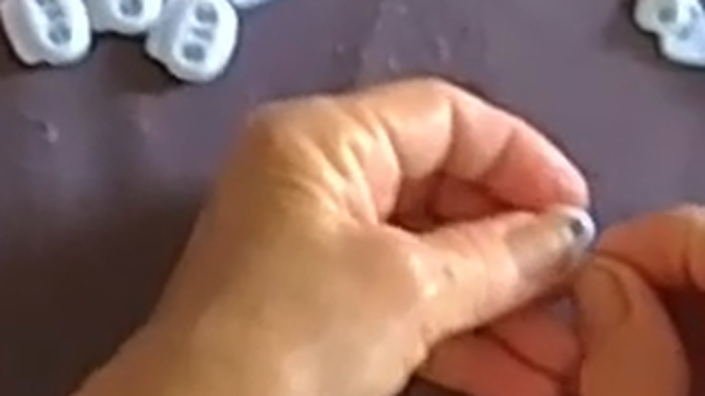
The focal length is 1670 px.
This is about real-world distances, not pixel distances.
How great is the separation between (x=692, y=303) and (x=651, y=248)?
1.5 centimetres

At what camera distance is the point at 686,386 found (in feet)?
1.20

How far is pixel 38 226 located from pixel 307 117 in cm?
8.2

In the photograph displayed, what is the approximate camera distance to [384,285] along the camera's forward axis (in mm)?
337

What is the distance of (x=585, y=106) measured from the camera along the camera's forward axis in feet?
1.39

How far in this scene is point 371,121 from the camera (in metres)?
0.36

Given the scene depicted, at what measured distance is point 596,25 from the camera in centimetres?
42.8

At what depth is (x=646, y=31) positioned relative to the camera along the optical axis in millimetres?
428

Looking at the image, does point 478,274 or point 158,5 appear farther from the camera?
point 158,5

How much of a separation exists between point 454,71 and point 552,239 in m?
0.06

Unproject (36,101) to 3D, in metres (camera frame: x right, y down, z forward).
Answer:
(-0.077, -0.024, 0.402)

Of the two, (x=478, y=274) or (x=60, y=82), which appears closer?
(x=478, y=274)

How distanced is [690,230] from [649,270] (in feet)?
0.04

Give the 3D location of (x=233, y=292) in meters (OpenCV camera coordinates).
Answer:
(-0.024, 0.019, 0.331)

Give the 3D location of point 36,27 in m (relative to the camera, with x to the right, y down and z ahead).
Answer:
(-0.077, -0.042, 0.402)

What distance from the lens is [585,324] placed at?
378 mm

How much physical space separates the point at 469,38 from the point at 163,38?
3.02 inches

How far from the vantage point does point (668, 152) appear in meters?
0.42

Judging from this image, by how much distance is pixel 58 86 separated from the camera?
403 millimetres

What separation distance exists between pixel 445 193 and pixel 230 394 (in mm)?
93
